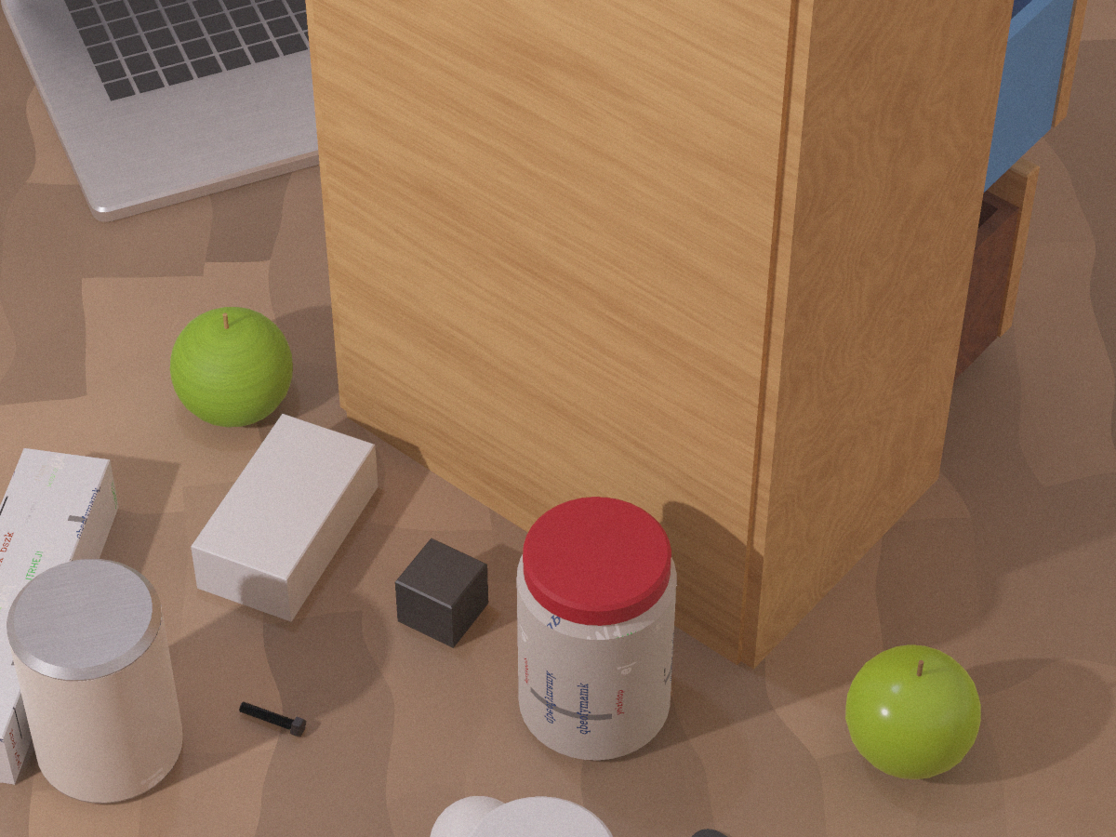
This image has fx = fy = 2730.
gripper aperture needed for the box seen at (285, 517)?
Just about 0.2 ft.
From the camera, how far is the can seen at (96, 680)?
Approximately 4.2 ft.
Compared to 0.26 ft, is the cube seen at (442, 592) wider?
No.
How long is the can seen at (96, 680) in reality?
It comes to about 0.4 ft.
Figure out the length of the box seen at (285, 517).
About 0.4 ft, I think.
